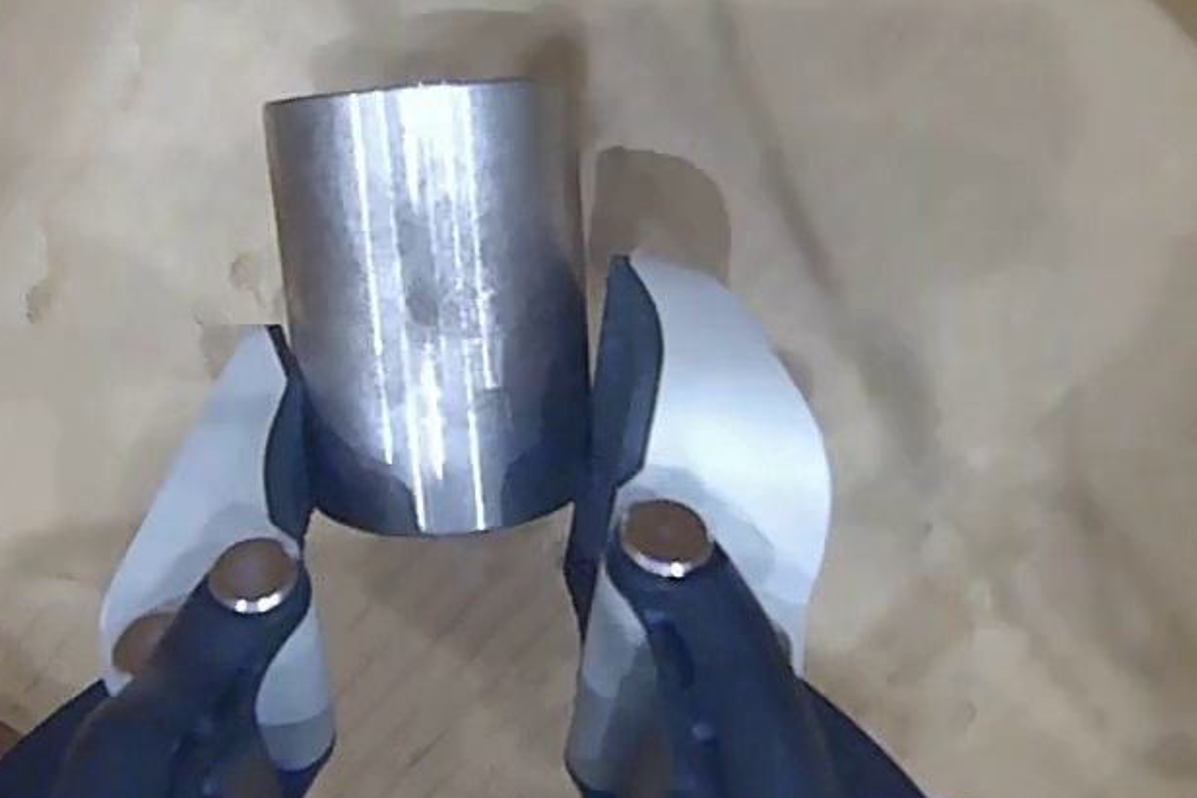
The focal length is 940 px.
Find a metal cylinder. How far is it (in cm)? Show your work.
Position in the image: (427, 296)
Endpoints: (414, 82), (460, 534)
Apparent size = √((460 − 414)² + (534 − 82)²) = 454 px
True size ≈ 4.9 cm
Depth = focal length × true size ÷ apparent size = 940 × 4.9 ÷ 454 = 10.1 cm
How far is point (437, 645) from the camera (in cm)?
16.3
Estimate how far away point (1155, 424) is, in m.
0.14
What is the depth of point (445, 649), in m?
0.16
